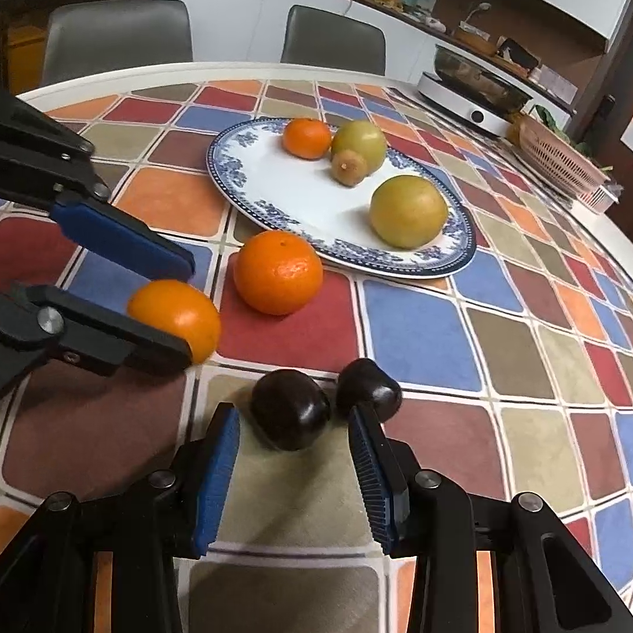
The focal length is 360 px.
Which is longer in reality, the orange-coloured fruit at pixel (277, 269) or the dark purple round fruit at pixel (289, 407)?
orange-coloured fruit
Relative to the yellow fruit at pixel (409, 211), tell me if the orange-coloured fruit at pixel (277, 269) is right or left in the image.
left
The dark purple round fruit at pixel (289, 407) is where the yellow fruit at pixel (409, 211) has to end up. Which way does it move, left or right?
left
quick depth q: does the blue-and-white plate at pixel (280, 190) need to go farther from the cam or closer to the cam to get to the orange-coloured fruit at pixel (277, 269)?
closer
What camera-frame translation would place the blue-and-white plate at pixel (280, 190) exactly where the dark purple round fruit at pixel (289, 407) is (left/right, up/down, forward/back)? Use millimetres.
right 8 / down 118 / back 117
